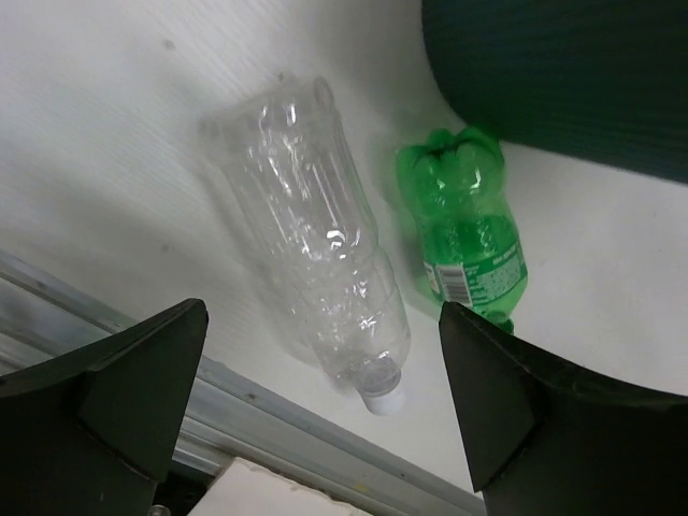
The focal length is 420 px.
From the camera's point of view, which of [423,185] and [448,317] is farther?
[423,185]

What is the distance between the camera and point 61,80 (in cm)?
19.5

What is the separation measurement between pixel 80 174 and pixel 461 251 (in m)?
0.207

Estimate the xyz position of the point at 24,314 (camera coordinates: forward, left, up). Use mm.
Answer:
(234, 175, -29)

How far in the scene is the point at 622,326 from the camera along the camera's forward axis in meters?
0.400

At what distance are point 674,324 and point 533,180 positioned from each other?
266 millimetres

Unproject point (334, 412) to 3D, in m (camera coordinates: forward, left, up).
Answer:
(0.318, 0.001, -0.113)

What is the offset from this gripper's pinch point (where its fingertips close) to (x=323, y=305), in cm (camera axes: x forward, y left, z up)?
(12.5, 0.3, -1.2)

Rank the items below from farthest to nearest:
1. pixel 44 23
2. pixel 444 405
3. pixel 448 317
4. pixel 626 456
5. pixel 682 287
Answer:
pixel 682 287, pixel 444 405, pixel 44 23, pixel 448 317, pixel 626 456

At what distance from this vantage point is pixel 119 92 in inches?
8.05

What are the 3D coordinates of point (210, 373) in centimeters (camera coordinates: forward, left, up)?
(27.4, 8.2, -7.2)

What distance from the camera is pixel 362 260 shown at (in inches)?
10.29

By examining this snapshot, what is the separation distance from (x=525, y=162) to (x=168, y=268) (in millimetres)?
249

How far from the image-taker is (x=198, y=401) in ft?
0.917

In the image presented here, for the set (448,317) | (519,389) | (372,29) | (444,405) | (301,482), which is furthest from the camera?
(444,405)

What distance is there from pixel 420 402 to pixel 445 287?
13.2 cm

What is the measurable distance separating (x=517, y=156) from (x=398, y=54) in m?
0.114

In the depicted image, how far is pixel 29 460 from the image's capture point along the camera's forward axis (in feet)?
0.217

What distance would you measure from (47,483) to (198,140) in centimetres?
18.5

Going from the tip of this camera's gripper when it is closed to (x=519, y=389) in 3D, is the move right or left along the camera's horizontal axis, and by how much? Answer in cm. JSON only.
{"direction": "right", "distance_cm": 4.2}

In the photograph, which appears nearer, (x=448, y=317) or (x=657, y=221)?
(x=448, y=317)

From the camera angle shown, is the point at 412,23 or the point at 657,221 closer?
the point at 412,23

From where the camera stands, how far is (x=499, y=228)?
0.240 m

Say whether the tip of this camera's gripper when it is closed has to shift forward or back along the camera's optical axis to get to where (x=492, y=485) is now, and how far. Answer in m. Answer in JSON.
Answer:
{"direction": "back", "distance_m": 0.050}

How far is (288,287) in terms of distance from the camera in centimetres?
26.5

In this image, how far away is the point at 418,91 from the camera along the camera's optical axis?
254mm

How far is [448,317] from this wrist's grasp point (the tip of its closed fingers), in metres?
0.044
